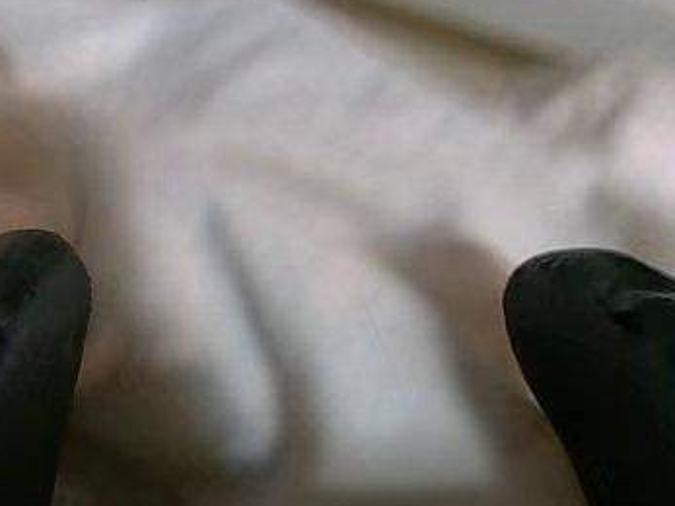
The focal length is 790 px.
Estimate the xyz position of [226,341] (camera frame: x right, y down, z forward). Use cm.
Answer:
(-1.4, 1.1, 9.6)

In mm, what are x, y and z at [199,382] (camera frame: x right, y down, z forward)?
(-17, 16, 95)

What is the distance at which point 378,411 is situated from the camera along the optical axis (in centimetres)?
9.6

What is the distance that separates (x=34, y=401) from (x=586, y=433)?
0.06 metres

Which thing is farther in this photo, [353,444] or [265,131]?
[265,131]

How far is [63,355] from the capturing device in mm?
85

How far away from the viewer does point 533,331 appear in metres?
0.10

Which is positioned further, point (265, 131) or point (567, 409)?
point (265, 131)

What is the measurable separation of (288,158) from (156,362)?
47mm

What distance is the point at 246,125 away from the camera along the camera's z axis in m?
0.14

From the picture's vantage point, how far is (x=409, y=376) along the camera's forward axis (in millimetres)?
100

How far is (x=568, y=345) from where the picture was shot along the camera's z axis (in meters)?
0.09

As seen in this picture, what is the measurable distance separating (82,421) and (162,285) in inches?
0.79

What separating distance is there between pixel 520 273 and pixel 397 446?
1.13 inches

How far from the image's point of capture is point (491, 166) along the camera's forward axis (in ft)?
0.47

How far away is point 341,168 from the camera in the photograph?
131mm

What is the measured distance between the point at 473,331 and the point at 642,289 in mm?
27

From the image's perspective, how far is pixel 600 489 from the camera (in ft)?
0.29

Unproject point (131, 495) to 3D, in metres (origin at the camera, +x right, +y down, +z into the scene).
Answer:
(-0.026, 0.030, 0.097)

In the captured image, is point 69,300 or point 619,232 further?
point 619,232
